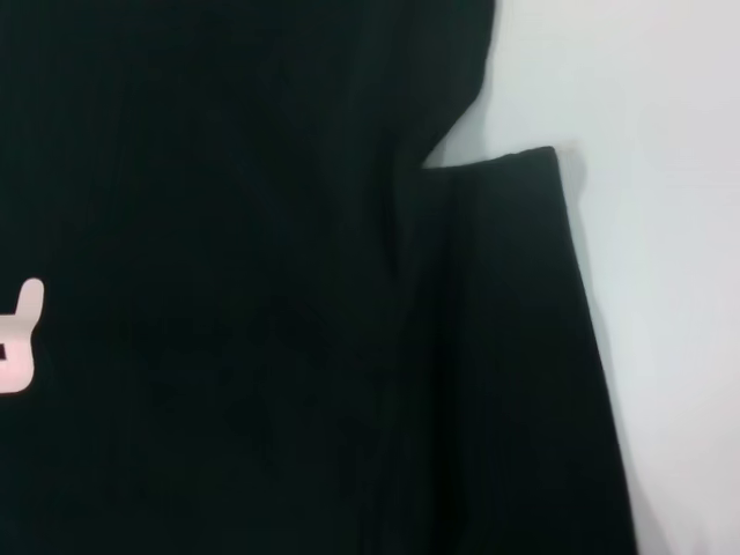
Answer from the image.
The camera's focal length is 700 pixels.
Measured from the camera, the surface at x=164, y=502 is two hundred forty-five millimetres away.
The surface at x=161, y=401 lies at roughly two hundred fifty-five millimetres from the camera.
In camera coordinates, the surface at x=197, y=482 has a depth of two hundred forty-two millimetres.
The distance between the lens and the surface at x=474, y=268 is two hundred twenty-six millimetres.
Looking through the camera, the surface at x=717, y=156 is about two hundred ten millimetres away.
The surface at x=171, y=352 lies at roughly two hundred fifty-eight millimetres from the camera.
